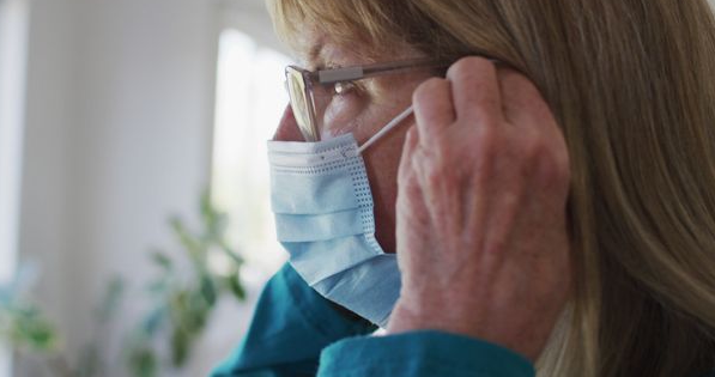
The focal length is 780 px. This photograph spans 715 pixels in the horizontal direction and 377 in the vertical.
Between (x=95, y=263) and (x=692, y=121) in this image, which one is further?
(x=95, y=263)

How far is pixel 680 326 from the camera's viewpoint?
82cm

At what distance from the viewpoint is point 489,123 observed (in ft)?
2.18

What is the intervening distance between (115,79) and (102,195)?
0.54 meters

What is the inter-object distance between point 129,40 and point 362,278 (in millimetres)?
2893

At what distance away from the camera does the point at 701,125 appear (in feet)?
2.70

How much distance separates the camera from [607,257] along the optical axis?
808 millimetres

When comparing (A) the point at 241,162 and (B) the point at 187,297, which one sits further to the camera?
(A) the point at 241,162

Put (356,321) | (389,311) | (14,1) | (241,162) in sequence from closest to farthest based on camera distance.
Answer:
(389,311), (356,321), (14,1), (241,162)

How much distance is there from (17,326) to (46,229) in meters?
0.62

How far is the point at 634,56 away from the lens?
0.80 meters

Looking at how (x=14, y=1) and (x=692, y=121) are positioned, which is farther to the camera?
(x=14, y=1)

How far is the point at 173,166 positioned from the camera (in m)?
3.79

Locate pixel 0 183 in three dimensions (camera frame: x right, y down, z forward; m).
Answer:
(-1.41, -0.02, 3.08)

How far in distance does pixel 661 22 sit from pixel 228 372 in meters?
0.86

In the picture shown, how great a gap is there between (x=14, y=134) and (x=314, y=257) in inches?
94.8

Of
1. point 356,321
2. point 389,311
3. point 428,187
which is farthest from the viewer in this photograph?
point 356,321

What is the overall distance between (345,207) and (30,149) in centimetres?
252

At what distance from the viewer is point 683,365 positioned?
0.82m

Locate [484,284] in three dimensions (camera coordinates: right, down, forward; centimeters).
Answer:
(11, 8, 65)

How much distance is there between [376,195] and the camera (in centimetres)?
92

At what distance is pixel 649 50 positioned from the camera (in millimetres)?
812

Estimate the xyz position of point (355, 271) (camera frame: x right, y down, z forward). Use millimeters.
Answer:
(-3, 102, 965)
